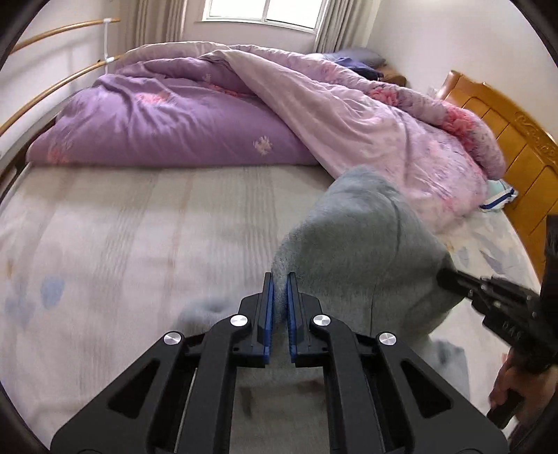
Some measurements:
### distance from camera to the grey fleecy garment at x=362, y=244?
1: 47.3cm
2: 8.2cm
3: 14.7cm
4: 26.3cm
3

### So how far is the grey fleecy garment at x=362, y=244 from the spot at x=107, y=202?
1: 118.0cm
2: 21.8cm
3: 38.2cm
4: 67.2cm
3

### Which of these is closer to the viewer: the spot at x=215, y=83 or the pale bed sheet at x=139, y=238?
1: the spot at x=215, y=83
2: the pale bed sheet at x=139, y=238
2

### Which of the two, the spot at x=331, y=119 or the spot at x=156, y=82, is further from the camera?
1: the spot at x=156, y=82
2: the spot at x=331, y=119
1

